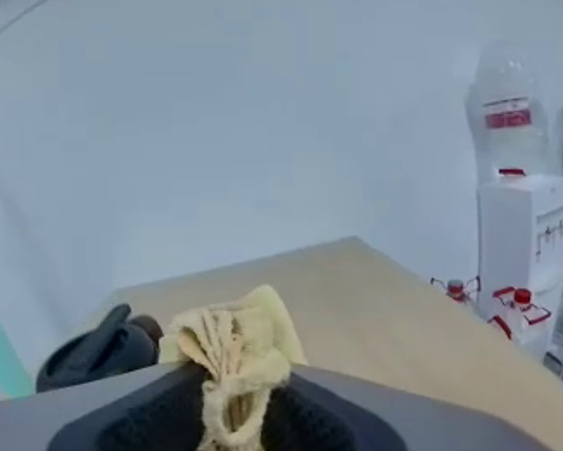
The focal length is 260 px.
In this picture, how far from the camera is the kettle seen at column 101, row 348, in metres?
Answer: 0.156 metres
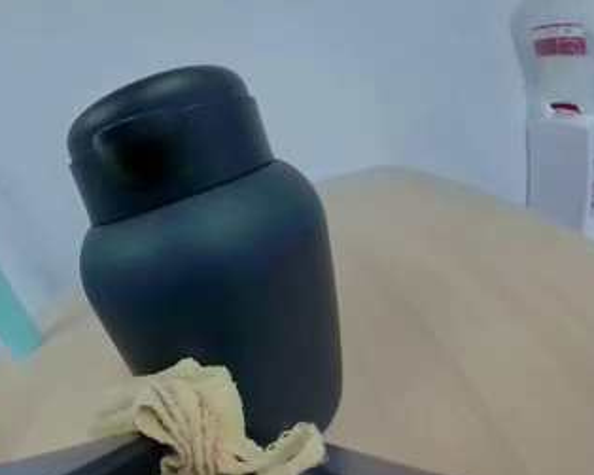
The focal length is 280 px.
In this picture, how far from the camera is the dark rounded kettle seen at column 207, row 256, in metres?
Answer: 0.098 metres
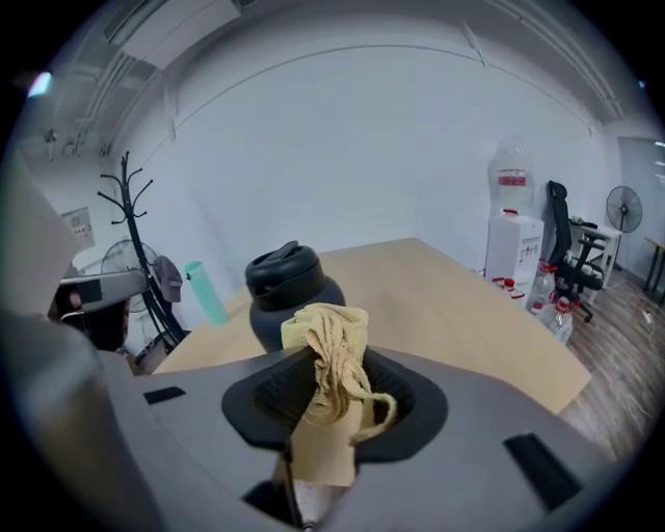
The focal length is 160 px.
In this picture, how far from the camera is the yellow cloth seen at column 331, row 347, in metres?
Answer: 0.093 metres
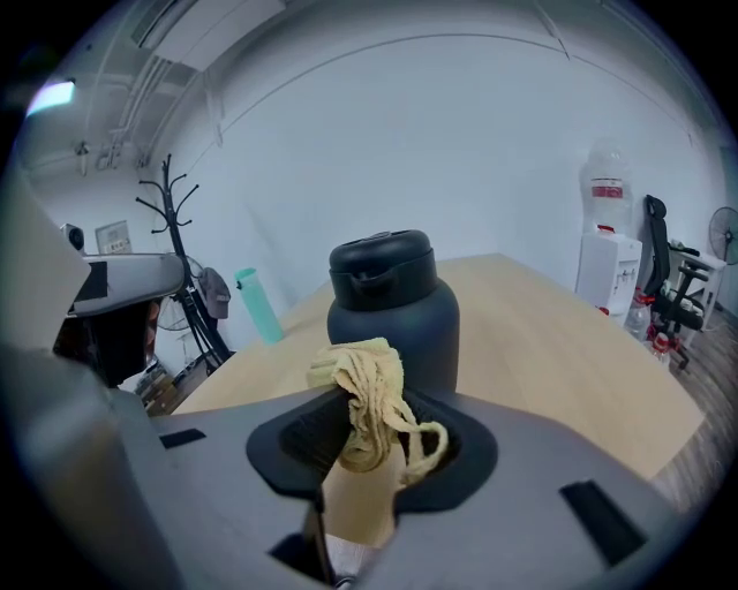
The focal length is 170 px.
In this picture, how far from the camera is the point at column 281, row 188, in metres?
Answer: 1.018 metres
